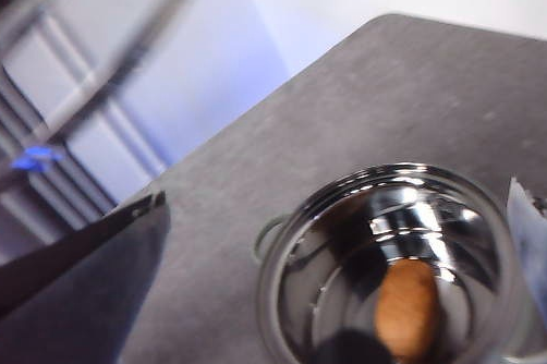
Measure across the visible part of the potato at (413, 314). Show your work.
Physical size ≈ 5.6 cm
Edges: (376, 307), (439, 319)
Size in pixels = sqrt((439 - 376)^2 + (319 - 307)^2) = 64 px
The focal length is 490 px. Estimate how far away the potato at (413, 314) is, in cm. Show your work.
Distance = focal length * physical size / size in pixels = 490 * 5.6 / 64 = 42.9 cm
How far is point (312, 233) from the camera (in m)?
0.51
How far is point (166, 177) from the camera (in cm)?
88.1
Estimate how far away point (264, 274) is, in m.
0.46
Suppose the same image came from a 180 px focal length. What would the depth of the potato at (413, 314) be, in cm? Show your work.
Distance = focal length * physical size / size in pixels = 180 * 5.6 / 64 = 15.7 cm
